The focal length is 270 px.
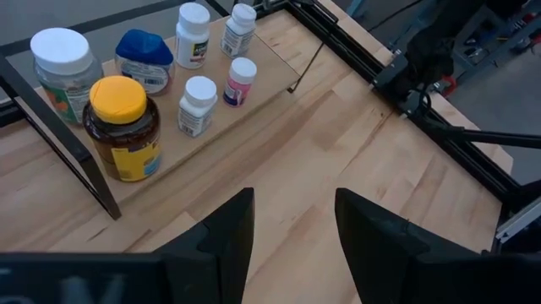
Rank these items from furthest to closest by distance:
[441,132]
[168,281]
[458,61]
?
1. [458,61]
2. [441,132]
3. [168,281]

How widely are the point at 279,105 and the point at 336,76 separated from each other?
0.202 m

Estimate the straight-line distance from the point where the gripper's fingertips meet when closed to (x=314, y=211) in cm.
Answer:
37.3

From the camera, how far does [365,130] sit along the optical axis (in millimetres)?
610

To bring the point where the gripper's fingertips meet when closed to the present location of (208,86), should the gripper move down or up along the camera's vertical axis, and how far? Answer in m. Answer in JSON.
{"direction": "up", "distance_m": 0.108}

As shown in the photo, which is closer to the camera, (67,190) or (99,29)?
(67,190)

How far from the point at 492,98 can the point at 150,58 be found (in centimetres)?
321.0

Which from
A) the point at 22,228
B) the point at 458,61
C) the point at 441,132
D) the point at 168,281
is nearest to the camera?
the point at 168,281

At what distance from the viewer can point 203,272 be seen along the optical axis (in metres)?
0.048

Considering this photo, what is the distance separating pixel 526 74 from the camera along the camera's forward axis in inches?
122.97

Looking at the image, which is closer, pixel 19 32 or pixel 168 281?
pixel 168 281

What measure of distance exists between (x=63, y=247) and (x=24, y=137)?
16.7cm

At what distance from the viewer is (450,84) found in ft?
7.370

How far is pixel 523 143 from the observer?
0.558 m

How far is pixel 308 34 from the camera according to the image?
2.333 ft

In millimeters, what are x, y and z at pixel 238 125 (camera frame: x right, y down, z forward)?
(-61, -53, 501)

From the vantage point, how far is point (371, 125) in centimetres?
62.5

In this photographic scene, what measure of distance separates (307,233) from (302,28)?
1.750 feet

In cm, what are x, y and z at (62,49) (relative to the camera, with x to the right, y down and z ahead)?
(-21.6, -10.8, 27.8)

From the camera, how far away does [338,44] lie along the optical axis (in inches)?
28.01

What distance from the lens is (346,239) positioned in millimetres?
95

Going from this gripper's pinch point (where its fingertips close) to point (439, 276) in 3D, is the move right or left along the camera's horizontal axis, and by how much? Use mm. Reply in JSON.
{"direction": "right", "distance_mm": 22}

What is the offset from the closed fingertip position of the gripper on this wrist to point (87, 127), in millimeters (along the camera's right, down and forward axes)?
(-191, -45, 157)

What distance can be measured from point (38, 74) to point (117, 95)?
113mm

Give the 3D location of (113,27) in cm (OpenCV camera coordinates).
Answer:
(-93.6, -75.1, 160.0)

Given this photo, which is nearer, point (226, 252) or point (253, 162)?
point (226, 252)

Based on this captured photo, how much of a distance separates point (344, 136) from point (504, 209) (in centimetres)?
44.1
